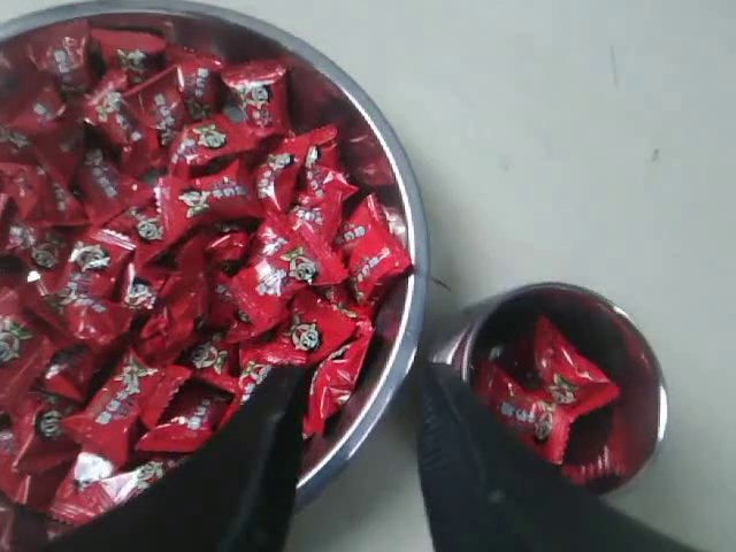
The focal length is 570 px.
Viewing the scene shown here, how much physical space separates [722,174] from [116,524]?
0.333m

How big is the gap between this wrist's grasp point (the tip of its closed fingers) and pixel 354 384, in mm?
102

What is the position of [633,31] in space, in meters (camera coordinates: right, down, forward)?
(0.155, -0.128, 0.332)

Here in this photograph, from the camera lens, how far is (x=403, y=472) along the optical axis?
238 mm

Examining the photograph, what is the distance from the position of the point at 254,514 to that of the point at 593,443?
0.158m

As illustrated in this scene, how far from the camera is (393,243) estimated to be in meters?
0.230

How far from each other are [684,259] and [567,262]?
6.1cm

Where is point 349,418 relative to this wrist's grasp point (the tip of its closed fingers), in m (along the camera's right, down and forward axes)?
(-0.006, 0.029, 0.090)

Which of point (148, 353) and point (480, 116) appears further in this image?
point (480, 116)

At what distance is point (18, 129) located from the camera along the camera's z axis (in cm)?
24.1

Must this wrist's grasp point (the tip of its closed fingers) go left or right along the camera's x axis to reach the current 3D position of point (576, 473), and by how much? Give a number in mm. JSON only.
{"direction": "right", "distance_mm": 71}

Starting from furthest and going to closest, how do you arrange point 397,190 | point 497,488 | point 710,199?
point 710,199 → point 397,190 → point 497,488

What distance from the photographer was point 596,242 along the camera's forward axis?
0.283m

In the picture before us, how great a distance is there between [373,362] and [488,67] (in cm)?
18.1

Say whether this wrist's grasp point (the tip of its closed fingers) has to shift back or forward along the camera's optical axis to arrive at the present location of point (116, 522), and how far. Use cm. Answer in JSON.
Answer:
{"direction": "back", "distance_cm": 5.7}

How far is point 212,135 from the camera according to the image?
25.1cm

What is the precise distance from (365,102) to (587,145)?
0.128m

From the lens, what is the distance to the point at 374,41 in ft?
1.012

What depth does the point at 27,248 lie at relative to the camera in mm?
231

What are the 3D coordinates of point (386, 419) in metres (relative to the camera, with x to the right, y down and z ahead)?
(0.009, 0.072, 0.244)

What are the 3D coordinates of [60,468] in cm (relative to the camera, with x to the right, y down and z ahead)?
(-11.1, 7.9, 20.9)

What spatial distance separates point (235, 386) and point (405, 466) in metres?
0.079

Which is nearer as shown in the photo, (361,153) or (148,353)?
(148,353)

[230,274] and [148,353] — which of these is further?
[230,274]

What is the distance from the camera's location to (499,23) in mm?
322

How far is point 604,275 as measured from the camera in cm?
27.8

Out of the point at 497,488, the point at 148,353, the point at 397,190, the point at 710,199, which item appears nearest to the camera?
the point at 497,488
